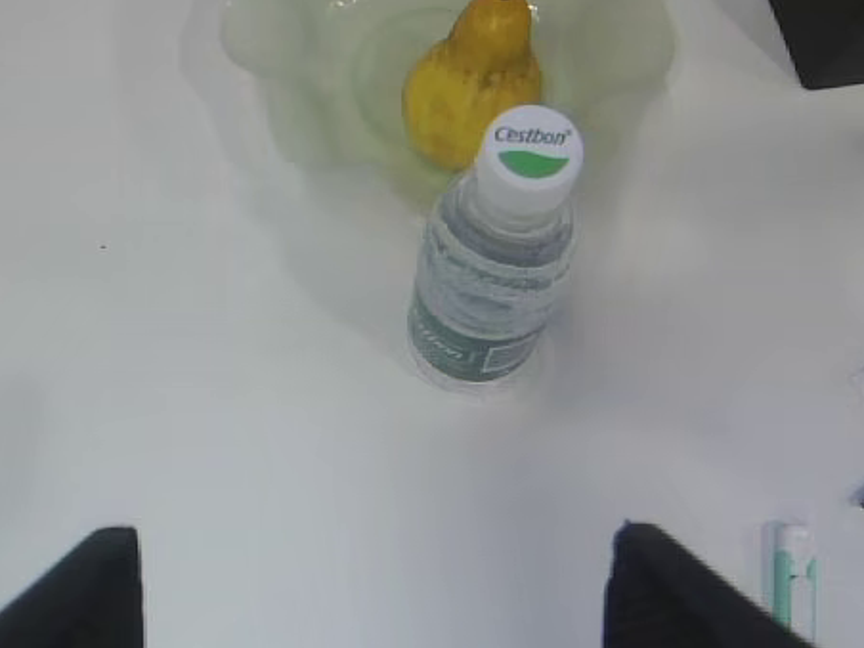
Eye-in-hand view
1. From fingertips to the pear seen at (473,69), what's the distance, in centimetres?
35.2 centimetres
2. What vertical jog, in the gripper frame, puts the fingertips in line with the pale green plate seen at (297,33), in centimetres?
4.8 centimetres up
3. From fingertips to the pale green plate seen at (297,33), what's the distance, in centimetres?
42.2 centimetres
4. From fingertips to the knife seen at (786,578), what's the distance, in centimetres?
35.0 centimetres
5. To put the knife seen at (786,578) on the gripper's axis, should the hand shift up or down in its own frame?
down
